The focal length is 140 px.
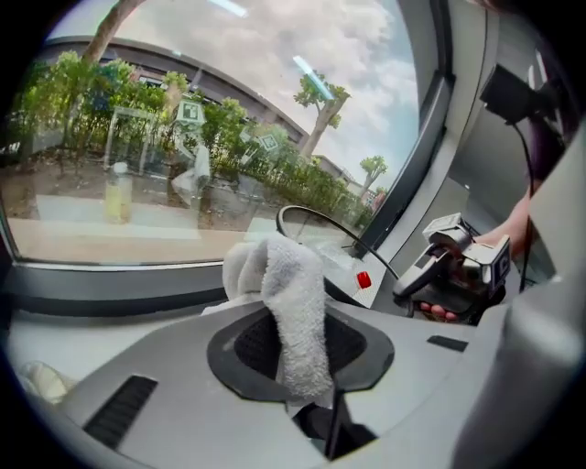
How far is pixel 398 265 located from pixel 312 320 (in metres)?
2.005

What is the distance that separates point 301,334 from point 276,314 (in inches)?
0.83

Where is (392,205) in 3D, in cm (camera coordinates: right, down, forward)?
(72.4, -20.4, 88.8)

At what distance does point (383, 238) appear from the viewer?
1.644 metres

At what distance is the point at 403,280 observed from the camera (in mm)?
168

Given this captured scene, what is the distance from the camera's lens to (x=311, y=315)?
80mm

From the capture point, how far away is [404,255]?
148.7cm

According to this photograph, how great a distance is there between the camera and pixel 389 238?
1.605 meters

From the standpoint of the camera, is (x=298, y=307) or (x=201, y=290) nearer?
(x=298, y=307)

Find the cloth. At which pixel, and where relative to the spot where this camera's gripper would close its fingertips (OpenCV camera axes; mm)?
(293,312), offset (-9, -3, -30)

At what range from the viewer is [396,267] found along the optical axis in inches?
60.83

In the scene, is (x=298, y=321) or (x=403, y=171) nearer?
(x=298, y=321)

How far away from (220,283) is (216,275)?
2.2 cm

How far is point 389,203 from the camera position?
89.6cm

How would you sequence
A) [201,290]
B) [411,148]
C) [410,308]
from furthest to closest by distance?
[411,148] → [201,290] → [410,308]

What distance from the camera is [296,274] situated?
86 millimetres

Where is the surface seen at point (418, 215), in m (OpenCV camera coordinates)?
(1.553, -0.219, 1.375)

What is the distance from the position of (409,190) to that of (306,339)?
3.852ft
